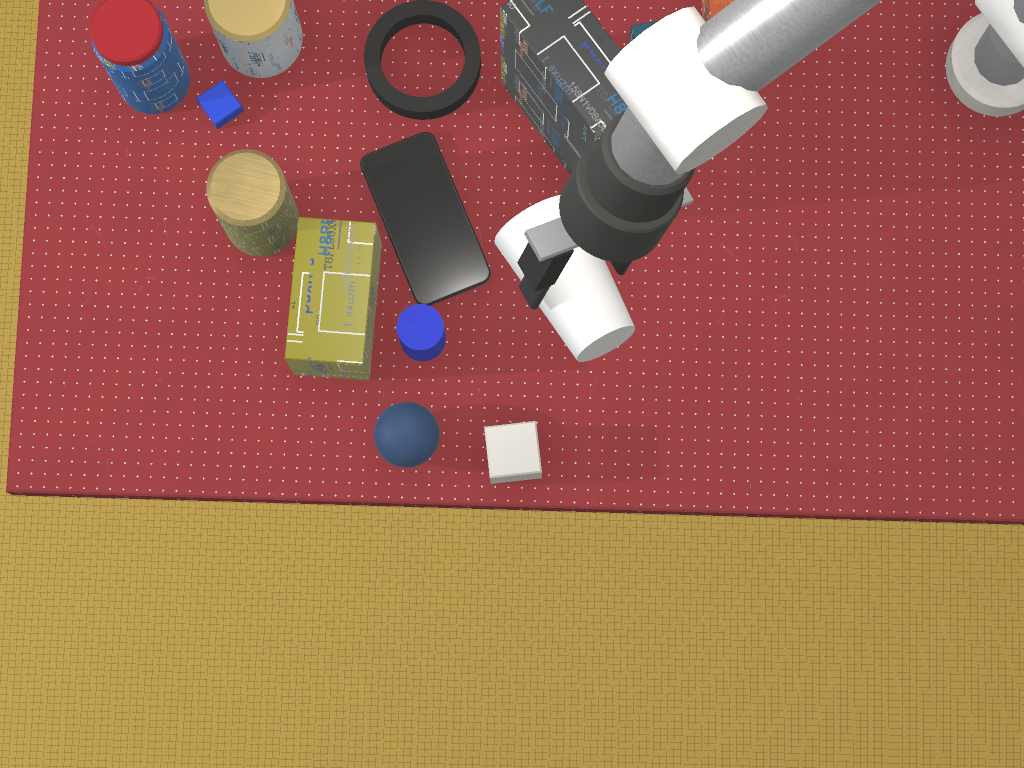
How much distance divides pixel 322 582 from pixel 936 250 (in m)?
0.97

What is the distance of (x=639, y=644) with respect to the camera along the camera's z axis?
2564mm

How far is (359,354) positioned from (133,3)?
34.6cm

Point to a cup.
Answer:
(575, 292)

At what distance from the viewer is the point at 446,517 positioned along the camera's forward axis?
2589 mm

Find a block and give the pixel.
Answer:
[513,452]

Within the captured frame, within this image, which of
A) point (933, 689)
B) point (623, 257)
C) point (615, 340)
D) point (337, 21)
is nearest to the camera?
point (623, 257)

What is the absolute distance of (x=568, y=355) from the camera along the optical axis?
1890 millimetres

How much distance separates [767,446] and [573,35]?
40.5cm

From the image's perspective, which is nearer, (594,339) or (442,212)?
(594,339)

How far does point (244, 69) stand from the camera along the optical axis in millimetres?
1909

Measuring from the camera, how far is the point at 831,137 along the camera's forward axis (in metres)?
1.92

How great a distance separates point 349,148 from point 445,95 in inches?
3.88

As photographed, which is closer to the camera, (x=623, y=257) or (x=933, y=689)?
(x=623, y=257)

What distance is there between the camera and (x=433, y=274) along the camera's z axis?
189.4 centimetres

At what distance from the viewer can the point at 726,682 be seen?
2.56 meters

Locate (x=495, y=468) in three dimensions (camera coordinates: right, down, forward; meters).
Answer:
(-0.014, 0.072, 1.829)

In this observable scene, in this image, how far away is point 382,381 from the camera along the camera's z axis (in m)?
1.89

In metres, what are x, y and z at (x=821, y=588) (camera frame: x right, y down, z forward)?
(0.370, 0.244, 2.575)
